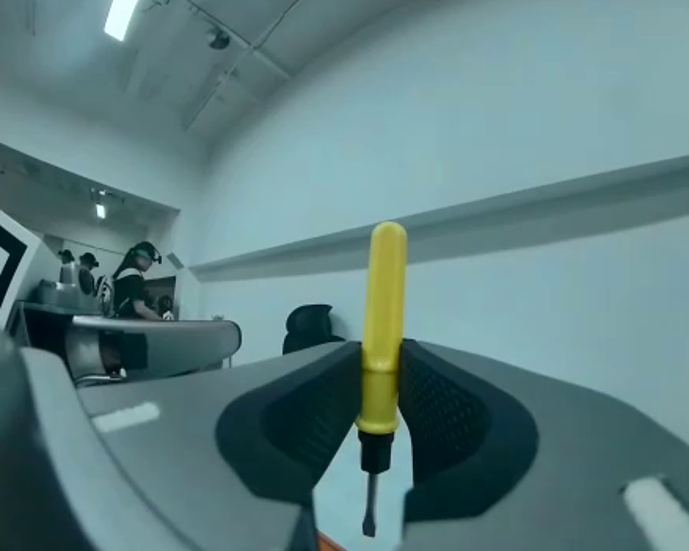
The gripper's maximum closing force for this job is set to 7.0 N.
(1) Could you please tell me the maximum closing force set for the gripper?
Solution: 7.0 N
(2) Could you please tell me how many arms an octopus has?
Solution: Eight arms
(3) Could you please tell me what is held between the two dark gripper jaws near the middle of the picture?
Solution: It is a screwdriver with a yellow handle.
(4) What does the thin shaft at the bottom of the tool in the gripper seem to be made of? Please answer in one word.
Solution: Metal
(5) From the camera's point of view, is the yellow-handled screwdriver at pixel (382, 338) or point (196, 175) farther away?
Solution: point (196, 175)
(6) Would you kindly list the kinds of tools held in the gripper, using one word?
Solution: Screwdriver
